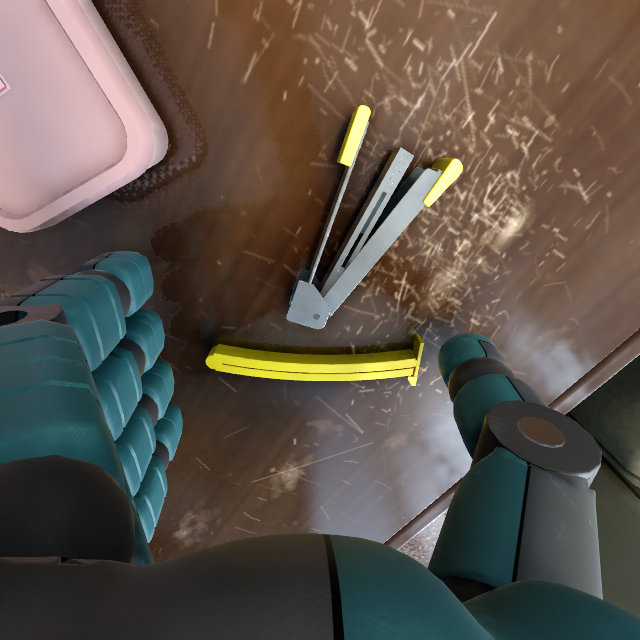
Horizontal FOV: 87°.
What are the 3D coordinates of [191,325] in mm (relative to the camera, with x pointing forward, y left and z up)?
(197, 75, -3)

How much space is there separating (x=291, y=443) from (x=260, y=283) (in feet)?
0.401

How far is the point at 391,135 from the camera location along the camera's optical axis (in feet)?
0.509

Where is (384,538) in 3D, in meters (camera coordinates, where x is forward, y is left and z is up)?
(0.292, -0.056, -0.190)

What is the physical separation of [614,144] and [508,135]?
5.2 cm

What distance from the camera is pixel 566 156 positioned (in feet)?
0.526

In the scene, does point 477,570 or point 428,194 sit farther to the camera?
point 428,194

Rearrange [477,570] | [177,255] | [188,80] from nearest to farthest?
[477,570] → [188,80] → [177,255]

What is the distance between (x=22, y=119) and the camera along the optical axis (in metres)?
0.114

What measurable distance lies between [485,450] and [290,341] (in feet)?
0.398

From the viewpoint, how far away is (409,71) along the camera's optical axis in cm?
14.5

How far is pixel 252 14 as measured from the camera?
135mm

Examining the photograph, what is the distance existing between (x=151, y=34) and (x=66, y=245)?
107 millimetres

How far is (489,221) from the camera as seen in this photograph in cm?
17.3

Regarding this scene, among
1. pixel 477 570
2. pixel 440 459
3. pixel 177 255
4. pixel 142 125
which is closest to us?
pixel 477 570

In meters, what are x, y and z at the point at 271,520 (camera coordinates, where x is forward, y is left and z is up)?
(0.278, 0.040, -0.166)

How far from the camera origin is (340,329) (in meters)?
0.200

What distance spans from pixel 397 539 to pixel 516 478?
0.256 m

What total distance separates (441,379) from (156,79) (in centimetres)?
21.9

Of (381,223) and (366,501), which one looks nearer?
(381,223)

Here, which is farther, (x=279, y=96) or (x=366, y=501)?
(x=366, y=501)

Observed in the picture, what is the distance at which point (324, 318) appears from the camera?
17.4cm

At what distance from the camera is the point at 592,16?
137 millimetres
